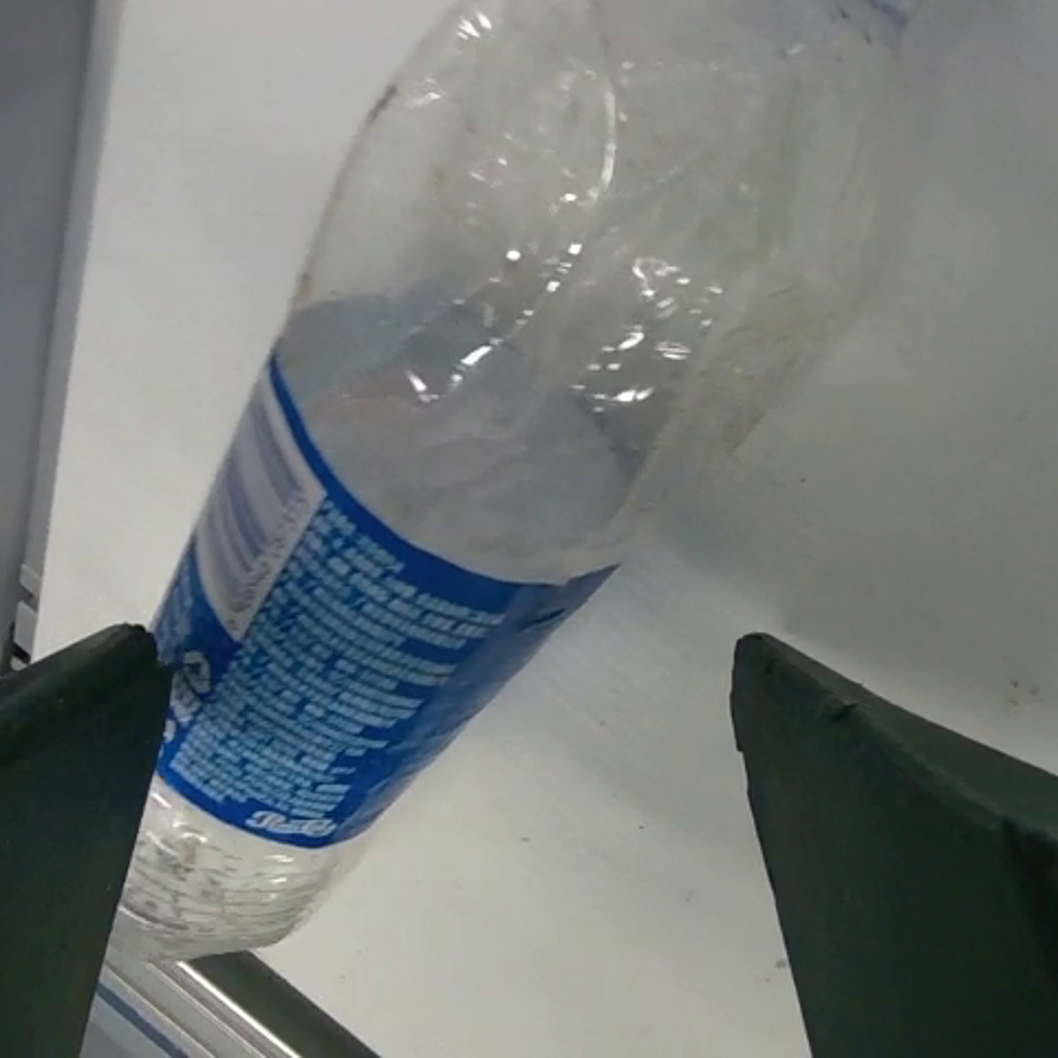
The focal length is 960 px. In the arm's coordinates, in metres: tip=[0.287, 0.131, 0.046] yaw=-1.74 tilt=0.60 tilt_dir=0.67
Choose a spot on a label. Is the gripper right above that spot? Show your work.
Label: at (340, 644)
Spot straight below the gripper: (442, 649)
Offset right in the picture: about -0.004 m
Offset up in the picture: about 0.012 m
Picture right, in the arm's axes = (cos(yaw), sin(yaw)) = (cos(-1.74), sin(-1.74)) = (-0.168, -0.986)
Picture up, in the arm's axes = (-sin(yaw), cos(yaw)) = (0.986, -0.168)
Move = offset right * picture right + offset up * picture up = -0.004 * (-0.168, -0.986) + 0.012 * (0.986, -0.168) = (0.013, 0.002) m
New position = tip + move = (0.287, 0.131) + (0.013, 0.002) = (0.300, 0.133) m
Length of the move = sqrt(0.013^2 + 0.002^2) = 0.013 m
Lined up (within 0.02 m)? 0.013 < 0.02, so yes
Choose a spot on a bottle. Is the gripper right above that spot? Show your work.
Bottle: at (704, 230)
Spot straight below the gripper: (442, 649)
Offset right in the picture: about 0.026 m
Offset up in the picture: about 0.061 m
Picture right, in the arm's axes = (cos(yaw), sin(yaw)) = (cos(-1.74), sin(-1.74)) = (-0.168, -0.986)
Picture up, in the arm's axes = (-sin(yaw), cos(yaw)) = (0.986, -0.168)
Move = offset right * picture right + offset up * picture up = 0.026 * (-0.168, -0.986) + 0.061 * (0.986, -0.168) = (0.056, -0.036) m
New position = tip + move = (0.287, 0.131) + (0.056, -0.036) = (0.343, 0.095) m
Length of the move = sqrt(0.056^2 + (-0.036)^2) = 0.067 m
Lined up (within 0.02 m)? 0.067 >= 0.02, so no
